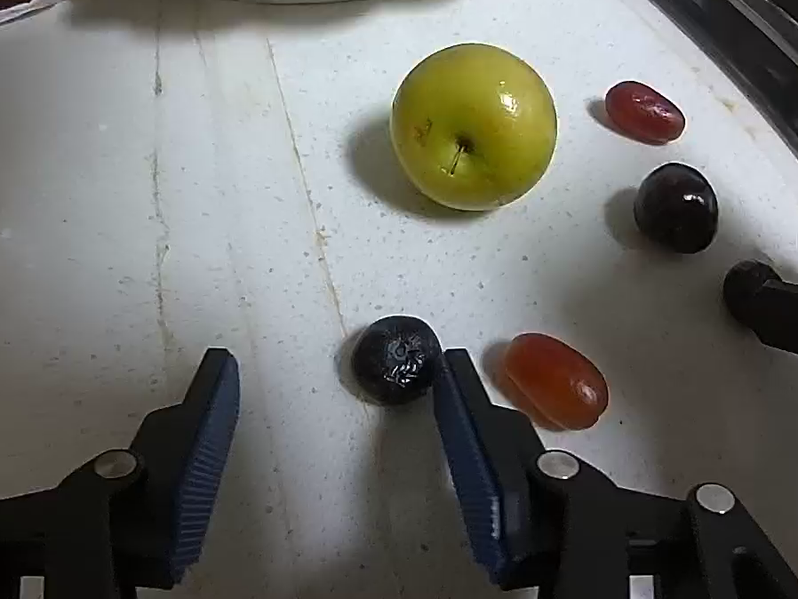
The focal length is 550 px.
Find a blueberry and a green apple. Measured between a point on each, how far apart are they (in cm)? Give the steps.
Blueberry: at (394, 371), depth: about 12.4 cm
Green apple: at (473, 125), depth: about 13.6 cm
Offset across the image: about 6.3 cm
Depth offset = 13.6 - 12.4 = 1.2 cm
Distance = sqrt(offset across the image^2 + depth offset^2) = sqrt(6.3^2 + 1.2^2) = 6.4 cm
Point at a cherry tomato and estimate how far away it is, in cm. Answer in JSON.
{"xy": [554, 380], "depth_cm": 11.8}
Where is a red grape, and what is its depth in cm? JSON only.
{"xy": [644, 110], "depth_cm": 17.4}
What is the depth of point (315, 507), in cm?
11.5
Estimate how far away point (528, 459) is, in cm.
7.9
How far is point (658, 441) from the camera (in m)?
0.117
